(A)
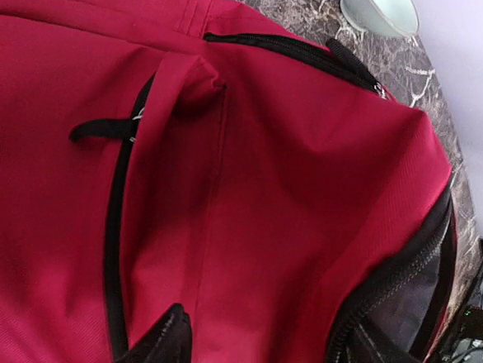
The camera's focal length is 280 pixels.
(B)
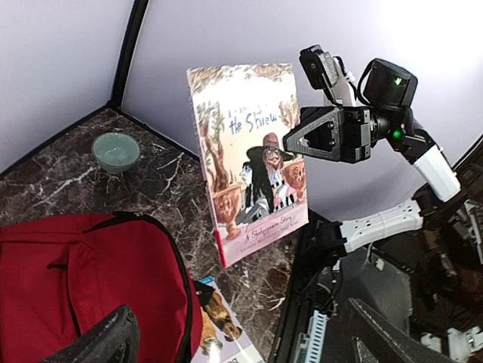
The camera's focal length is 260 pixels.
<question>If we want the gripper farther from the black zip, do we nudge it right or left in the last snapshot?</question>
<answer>right</answer>
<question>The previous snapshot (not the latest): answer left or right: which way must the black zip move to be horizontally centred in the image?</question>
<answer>left</answer>
